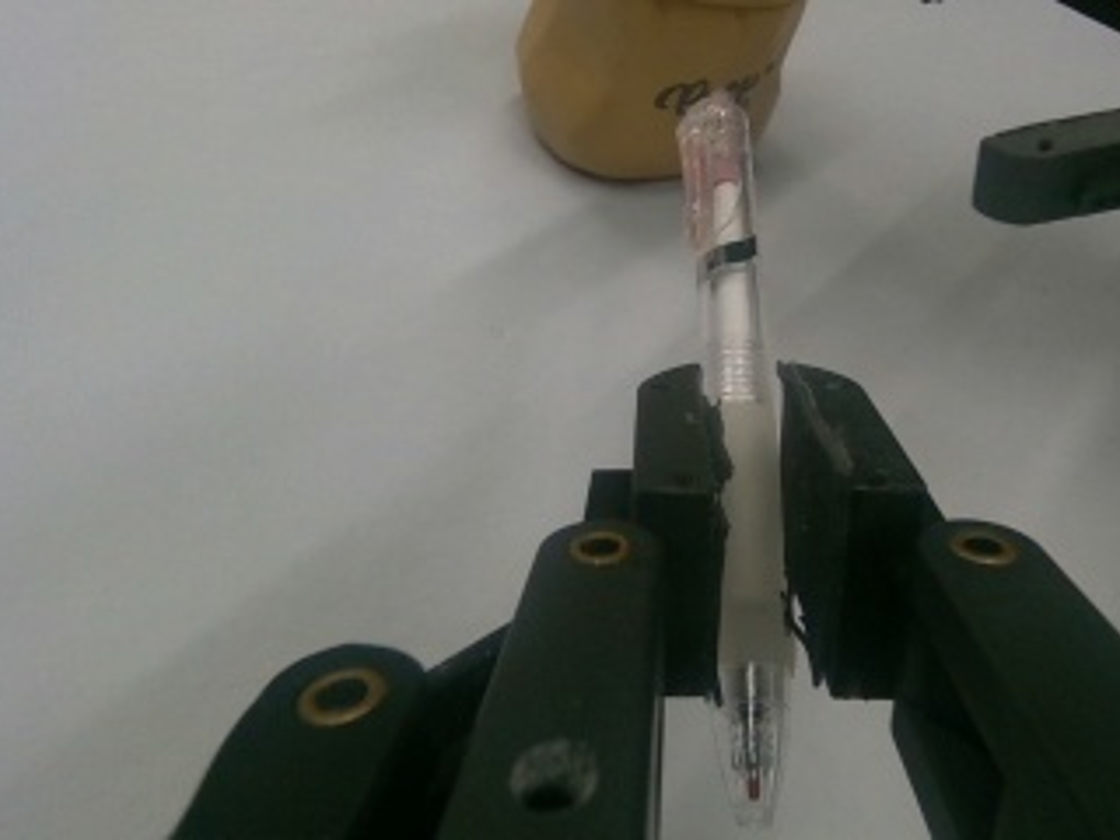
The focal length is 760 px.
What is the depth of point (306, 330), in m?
0.183
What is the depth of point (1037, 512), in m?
0.198
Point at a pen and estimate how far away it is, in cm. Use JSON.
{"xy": [754, 645], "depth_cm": 8.6}
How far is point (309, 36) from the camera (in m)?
0.255
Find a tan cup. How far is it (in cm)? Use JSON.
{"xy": [621, 61], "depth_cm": 20.9}
